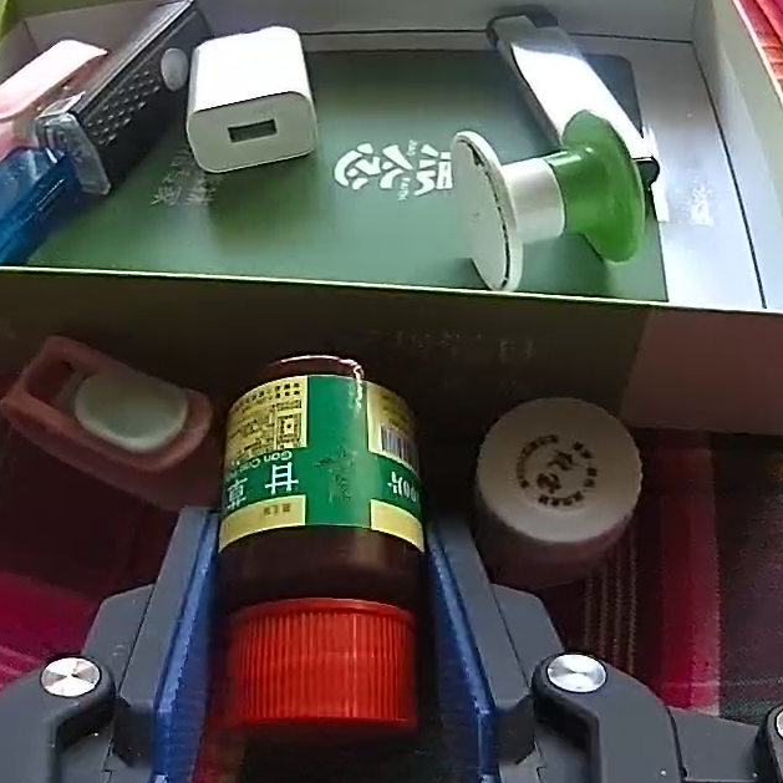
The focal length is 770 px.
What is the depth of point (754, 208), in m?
0.16
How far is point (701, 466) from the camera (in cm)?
12.8
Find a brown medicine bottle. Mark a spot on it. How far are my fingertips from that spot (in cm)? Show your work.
Where the fingertips would meet: pixel (319, 549), depth ≈ 12.9 cm
Brown medicine bottle: pixel (320, 488), depth ≈ 10.5 cm
Ahead = object depth − fingertip depth = 10.5 − 12.9 = -2.4 cm
Right of the fingertips ≈ 0.0 cm
Down from the fingertips ≈ -1.6 cm
Total distance = √(ahead² + right² + down²) = √((-2.4)² + 0.0² + (-1.6)²) = 2.9 cm
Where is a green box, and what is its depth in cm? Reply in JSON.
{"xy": [728, 330], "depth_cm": 10.9}
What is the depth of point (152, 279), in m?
0.13
